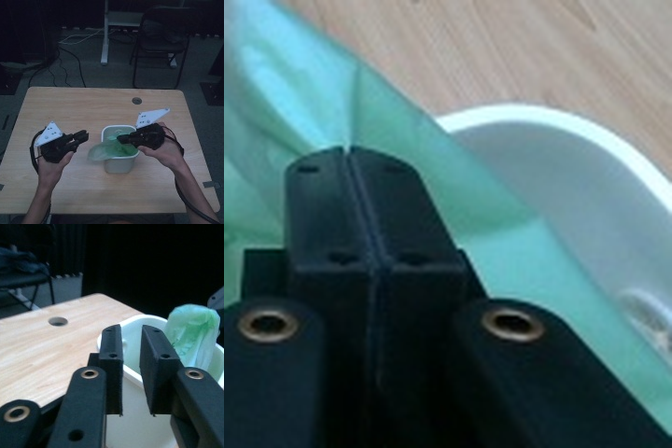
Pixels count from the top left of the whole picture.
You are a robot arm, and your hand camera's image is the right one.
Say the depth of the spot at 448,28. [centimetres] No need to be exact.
44 centimetres or so.
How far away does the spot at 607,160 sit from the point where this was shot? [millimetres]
Close to 194 millimetres.
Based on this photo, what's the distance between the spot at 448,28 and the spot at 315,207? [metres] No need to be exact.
Estimated: 0.37 metres.
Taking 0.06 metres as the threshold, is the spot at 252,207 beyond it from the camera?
Yes.
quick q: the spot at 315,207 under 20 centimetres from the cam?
Yes.
